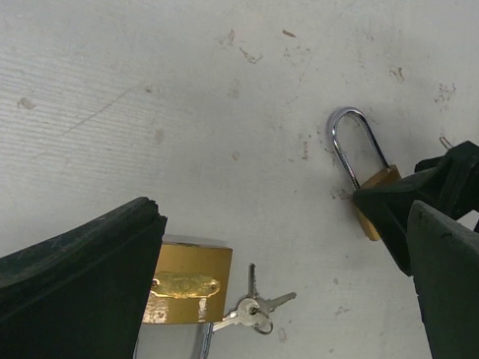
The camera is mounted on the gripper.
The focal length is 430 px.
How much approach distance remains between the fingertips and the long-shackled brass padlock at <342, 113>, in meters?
0.182 m forward.
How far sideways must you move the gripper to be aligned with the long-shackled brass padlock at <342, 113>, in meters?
Roughly 0.044 m right.
